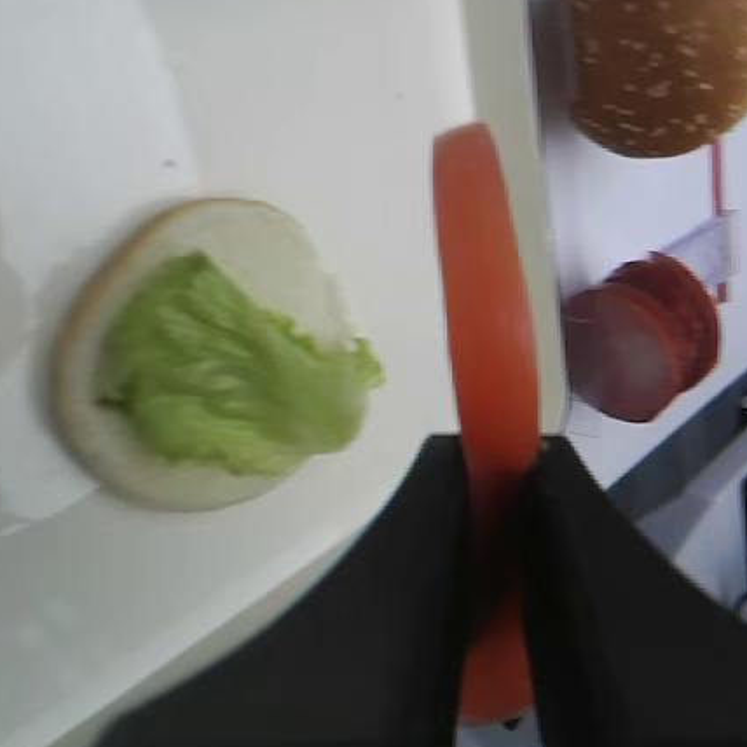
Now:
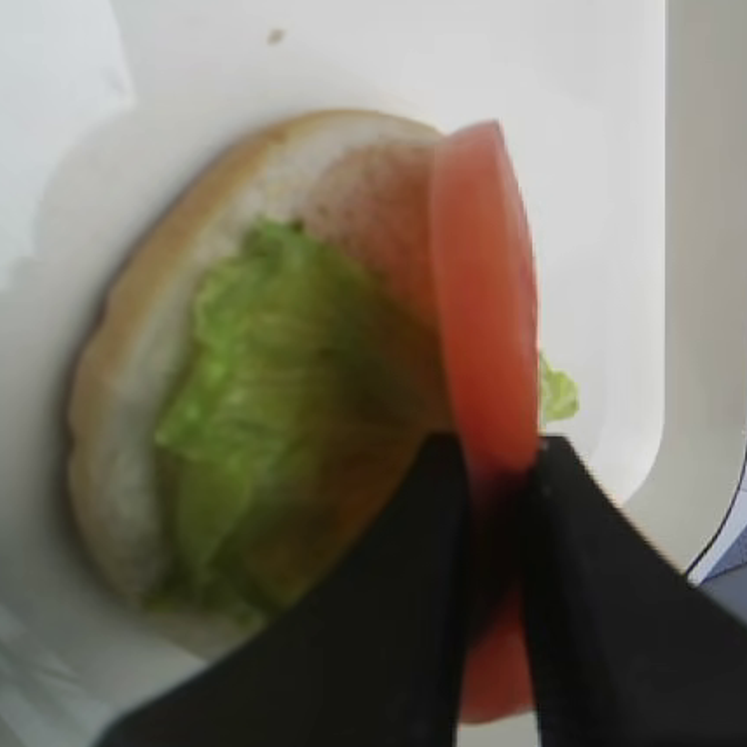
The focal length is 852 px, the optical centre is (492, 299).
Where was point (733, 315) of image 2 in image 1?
[545, 303]
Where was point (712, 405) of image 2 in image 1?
[543, 369]
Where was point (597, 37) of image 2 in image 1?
[410, 126]
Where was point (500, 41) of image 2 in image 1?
[329, 138]
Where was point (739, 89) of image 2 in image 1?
[523, 149]
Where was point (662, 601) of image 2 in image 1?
on the gripper
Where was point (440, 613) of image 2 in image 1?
on the gripper
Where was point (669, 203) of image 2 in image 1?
hidden
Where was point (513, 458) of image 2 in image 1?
moved
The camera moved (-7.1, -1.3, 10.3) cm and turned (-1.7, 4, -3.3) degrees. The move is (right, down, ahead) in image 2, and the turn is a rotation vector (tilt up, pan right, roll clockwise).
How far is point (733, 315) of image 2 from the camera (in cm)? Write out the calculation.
In image 1: (545, 303)
Lens distortion: small
Corrected for the turn = (545, 303) rotated by (1.7, -4, 3.3) degrees = (486, 279)
Shift in x = 486 - 733 = -247 px
Pixels from centre = 486 - 492 = -6 px
Depth = (focal length * move right - pixels from centre * move ahead) / shift = (852 * (-7.1) - (-6) * 10.3) / (-247) = (-6049.2 - (-61.8)) / (-247) = -5987.4 / (-247) = 24.2 cm
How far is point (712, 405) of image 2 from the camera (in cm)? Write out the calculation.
In image 1: (543, 369)
Lens distortion: small
Corrected for the turn = (543, 369) rotated by (1.7, -4, 3.3) degrees = (480, 345)
Shift in x = 480 - 712 = -232 px
Pixels from centre = 480 - 492 = -12 px
Depth = (focal length * move right - pixels from centre * move ahead) / shift = (852 * (-7.1) - (-12) * 10.3) / (-232) = (-6049.2 - (-123.6)) / (-232) = -5925.6 / (-232) = 25.5 cm
